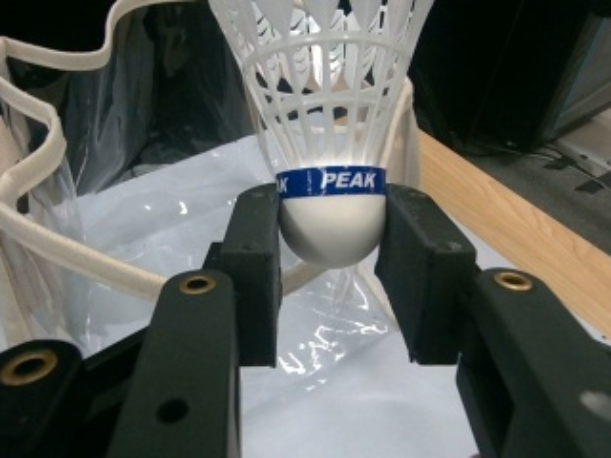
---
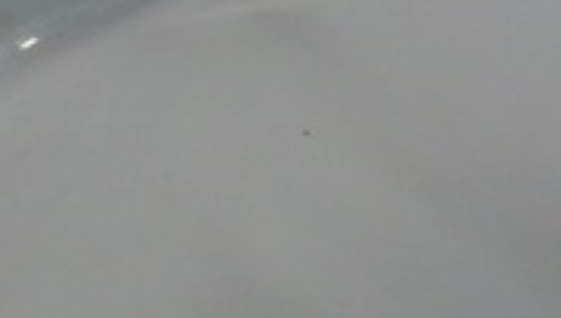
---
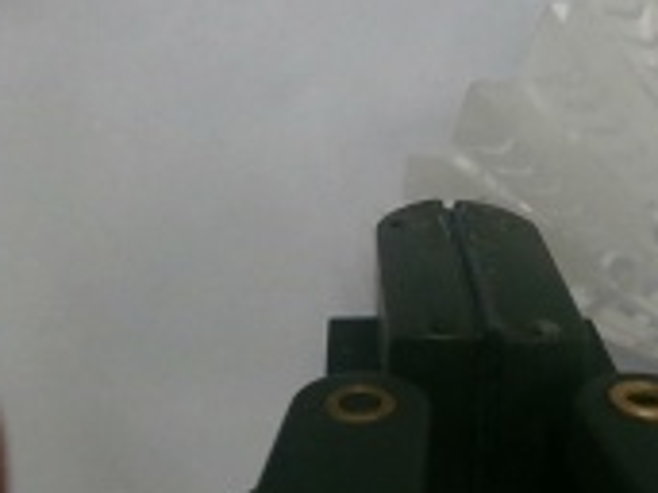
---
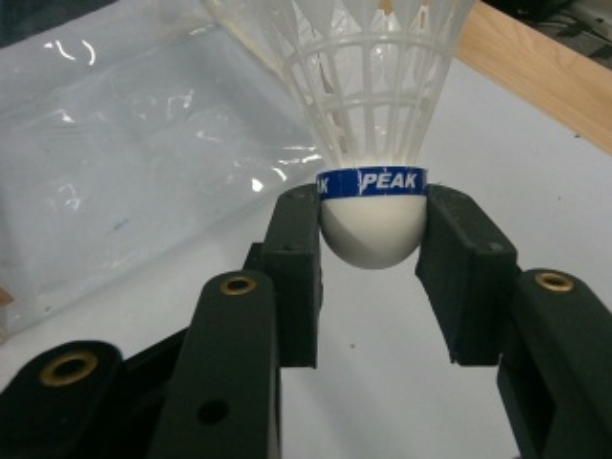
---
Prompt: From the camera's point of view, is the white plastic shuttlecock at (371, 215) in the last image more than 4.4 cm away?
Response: yes

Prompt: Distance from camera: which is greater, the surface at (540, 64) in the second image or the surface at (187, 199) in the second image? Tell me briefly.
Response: The more distant is the surface at (540, 64) in the second image.

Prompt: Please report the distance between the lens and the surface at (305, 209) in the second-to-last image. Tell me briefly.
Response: The depth is 16.1 cm.

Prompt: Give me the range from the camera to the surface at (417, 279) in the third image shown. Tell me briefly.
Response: Looks like 9.7 cm.

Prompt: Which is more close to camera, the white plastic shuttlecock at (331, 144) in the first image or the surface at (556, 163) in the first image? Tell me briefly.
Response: The white plastic shuttlecock at (331, 144) in the first image is closest.

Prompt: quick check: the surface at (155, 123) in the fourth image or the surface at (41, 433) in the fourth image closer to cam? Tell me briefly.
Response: The surface at (41, 433) in the fourth image is closer to the camera.

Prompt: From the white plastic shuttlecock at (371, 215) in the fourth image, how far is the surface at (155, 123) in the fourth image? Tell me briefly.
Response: I'd say 27.9 cm.

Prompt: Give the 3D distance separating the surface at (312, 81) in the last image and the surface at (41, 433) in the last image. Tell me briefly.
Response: Roughly 7.9 cm in a straight line.

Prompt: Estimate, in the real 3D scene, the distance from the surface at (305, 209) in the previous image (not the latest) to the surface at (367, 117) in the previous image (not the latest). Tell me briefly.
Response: I get 2.3 cm.

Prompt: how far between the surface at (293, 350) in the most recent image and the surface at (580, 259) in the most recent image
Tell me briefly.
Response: About 20.8 cm.

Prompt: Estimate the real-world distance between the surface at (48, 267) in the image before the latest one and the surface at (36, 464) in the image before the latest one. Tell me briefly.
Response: Just about 3.7 cm.

